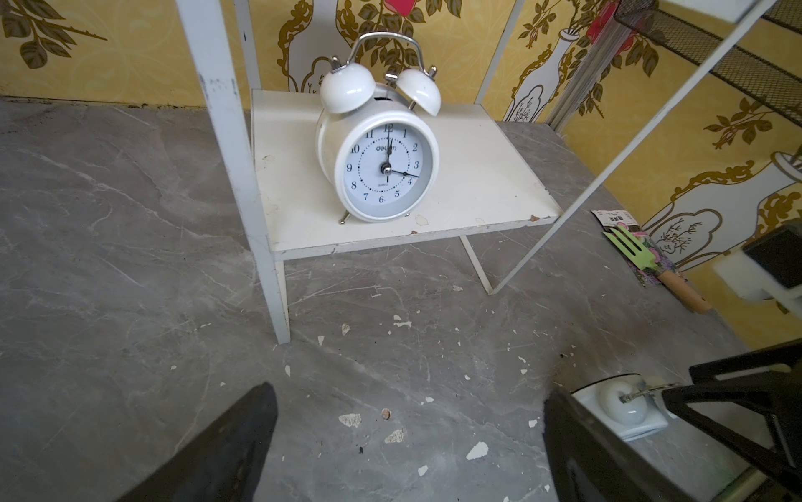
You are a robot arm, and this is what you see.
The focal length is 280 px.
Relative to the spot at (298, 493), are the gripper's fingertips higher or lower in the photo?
Higher
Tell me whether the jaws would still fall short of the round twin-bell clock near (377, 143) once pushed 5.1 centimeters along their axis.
Yes
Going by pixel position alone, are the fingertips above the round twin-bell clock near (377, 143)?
No
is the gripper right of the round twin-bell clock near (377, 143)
Yes
